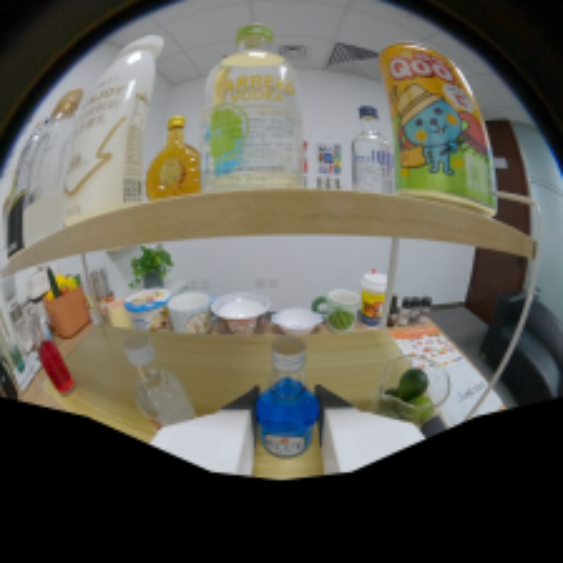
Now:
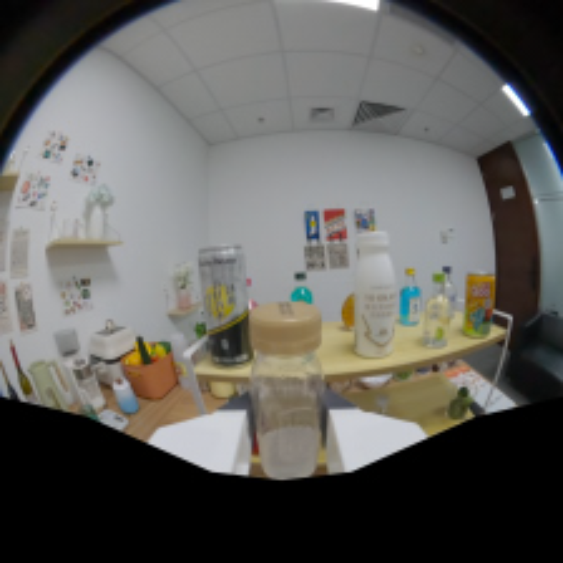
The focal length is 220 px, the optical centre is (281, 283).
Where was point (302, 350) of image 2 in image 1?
moved
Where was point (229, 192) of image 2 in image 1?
[185, 125]
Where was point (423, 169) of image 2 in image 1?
hidden
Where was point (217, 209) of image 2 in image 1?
hidden
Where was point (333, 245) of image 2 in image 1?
hidden
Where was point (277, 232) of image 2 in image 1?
hidden
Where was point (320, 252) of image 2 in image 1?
hidden
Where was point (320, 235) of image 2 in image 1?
hidden
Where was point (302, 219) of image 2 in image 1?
hidden
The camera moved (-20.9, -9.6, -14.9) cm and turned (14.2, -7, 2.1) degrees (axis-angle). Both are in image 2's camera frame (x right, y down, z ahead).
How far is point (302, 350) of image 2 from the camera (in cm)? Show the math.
In image 1: it moved, so can't triangulate
Estimated depth ~ 8.8 cm
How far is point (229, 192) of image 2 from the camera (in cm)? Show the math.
In image 1: (185, 125)
Lens distortion: too large to triangulate
Estimated depth ~ 206.7 cm
